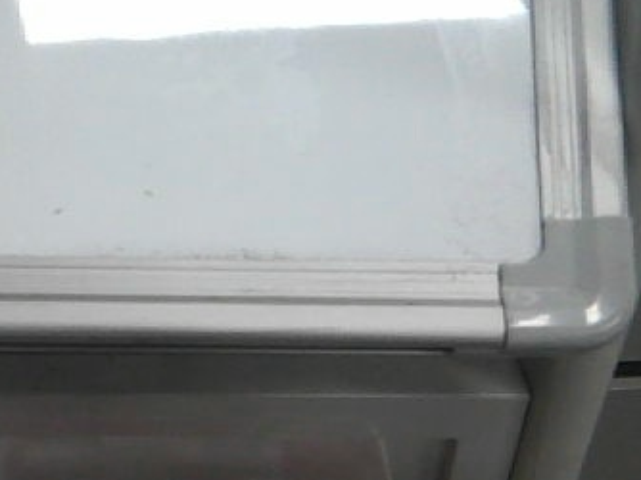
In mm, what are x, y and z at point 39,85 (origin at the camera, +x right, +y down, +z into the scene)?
(-70, -39, 233)

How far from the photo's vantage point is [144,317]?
0.719ft

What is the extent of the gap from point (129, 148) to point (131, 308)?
41mm

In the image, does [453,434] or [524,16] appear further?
[453,434]

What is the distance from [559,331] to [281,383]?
8.8 cm

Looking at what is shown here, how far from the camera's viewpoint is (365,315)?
0.733 feet

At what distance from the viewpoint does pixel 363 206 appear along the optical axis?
0.764 feet

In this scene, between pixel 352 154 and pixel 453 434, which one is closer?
pixel 352 154

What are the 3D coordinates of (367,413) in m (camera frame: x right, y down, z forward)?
(0.015, 0.055, 0.295)

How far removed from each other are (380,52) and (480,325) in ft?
0.241

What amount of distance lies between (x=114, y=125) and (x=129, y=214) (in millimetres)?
23

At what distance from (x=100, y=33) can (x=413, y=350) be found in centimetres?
11.1

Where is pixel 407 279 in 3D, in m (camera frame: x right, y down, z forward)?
(0.021, 0.010, 0.228)

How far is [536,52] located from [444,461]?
13.9 centimetres

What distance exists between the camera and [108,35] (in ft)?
0.783

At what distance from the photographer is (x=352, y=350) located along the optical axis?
22.6 centimetres

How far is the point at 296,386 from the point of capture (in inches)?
11.09

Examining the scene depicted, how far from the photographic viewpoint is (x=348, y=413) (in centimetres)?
29.5

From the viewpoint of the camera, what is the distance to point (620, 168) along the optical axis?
0.238 meters

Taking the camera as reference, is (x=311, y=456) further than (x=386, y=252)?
Yes

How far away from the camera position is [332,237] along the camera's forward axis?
0.230 metres
